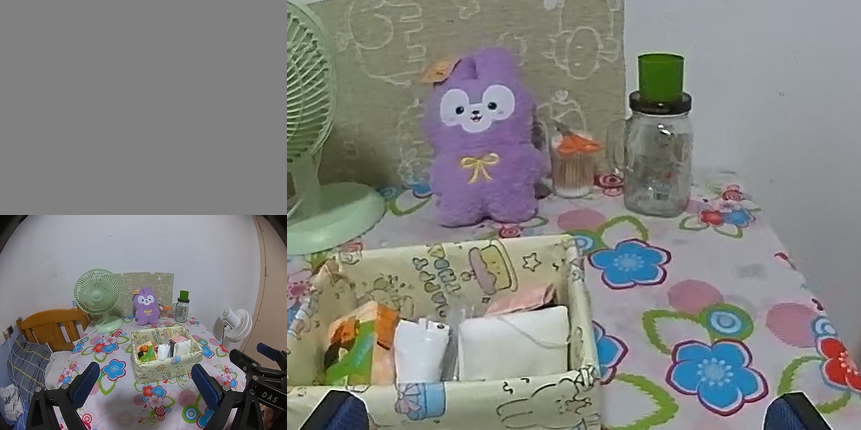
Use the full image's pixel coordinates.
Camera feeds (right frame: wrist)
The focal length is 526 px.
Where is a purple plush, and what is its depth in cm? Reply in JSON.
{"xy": [478, 145], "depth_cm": 59.2}
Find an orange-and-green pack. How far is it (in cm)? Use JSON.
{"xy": [356, 341], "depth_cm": 32.2}
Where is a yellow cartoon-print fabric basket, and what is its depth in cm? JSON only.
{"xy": [483, 422], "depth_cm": 27.8}
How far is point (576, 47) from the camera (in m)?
0.65
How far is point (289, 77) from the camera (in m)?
0.45
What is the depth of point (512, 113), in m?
0.60
